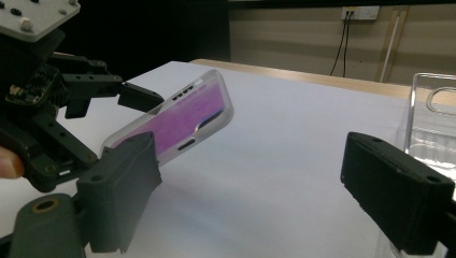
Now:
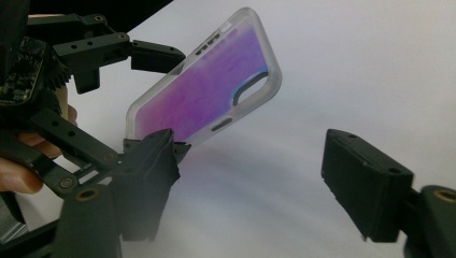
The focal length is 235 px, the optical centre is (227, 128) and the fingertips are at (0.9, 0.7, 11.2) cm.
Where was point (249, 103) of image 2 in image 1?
[210, 129]
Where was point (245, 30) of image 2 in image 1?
[212, 85]
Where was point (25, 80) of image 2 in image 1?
[37, 89]
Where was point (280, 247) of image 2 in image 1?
out of view
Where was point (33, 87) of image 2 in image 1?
[42, 96]
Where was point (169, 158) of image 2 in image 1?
[148, 161]
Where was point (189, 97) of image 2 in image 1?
[162, 130]
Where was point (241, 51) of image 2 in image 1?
[207, 97]
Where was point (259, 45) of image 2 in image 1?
[221, 94]
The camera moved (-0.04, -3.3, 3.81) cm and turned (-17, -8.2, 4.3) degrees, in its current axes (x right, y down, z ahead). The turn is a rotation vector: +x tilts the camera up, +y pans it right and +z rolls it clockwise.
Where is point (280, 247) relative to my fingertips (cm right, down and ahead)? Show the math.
Match in image 1: out of view, so can't triangulate
Depth by eye ≈ 16.6 cm
Right of the camera = (x - centre x) × depth / focal length = (280 - 227) × 16.6 / 235 = 3.7 cm
Down from the camera = (y - centre y) × depth / focal length = (247 - 128) × 16.6 / 235 = 8.4 cm
From the fingertips = (right, down, depth) - fingertips = (3.7, 8.4, 16.6) - (0.9, 0.7, 11.2) = (2.8, 7.7, 5.4) cm
Would closing now pinch that exact spot? no
